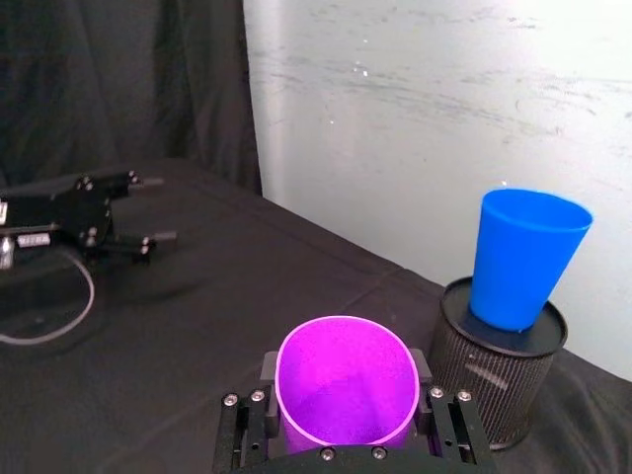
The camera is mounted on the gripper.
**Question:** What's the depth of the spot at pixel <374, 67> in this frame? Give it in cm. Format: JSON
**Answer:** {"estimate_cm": 76.3}

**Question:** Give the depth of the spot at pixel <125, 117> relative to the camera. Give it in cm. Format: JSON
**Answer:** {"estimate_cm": 77.7}

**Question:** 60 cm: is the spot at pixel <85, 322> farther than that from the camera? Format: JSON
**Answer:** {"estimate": false}

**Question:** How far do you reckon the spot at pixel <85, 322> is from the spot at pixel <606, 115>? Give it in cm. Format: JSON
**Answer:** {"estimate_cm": 69.7}

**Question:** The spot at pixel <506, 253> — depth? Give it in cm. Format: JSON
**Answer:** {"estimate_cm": 23.3}

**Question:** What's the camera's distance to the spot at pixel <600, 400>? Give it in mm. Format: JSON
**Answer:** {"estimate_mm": 323}

